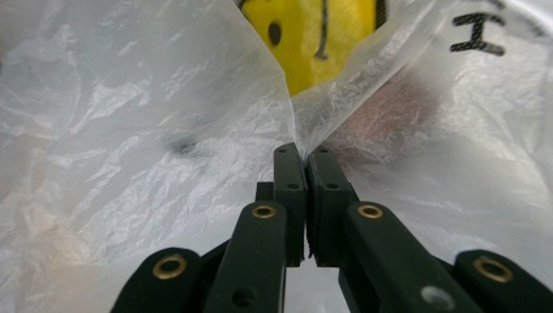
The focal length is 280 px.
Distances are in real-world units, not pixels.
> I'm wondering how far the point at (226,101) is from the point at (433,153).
132 millimetres
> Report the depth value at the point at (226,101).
180 millimetres
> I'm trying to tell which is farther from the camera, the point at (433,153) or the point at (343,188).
The point at (433,153)
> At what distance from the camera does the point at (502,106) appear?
175 millimetres
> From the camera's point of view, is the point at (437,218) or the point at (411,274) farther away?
The point at (437,218)
